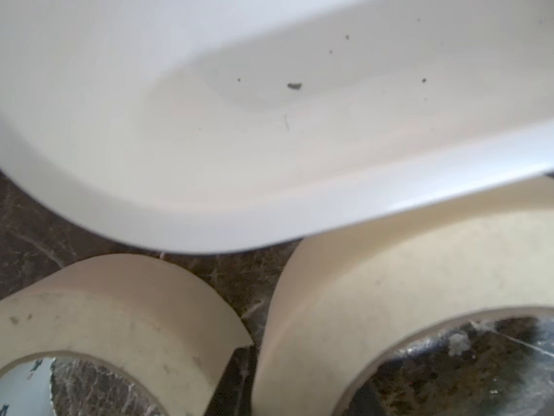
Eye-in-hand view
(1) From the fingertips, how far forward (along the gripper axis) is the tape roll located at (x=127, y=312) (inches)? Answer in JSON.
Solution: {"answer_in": 0.3}
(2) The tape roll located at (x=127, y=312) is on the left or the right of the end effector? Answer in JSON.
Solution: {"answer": "left"}
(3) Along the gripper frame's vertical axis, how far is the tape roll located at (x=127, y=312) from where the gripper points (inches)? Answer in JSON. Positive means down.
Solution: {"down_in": -0.4}
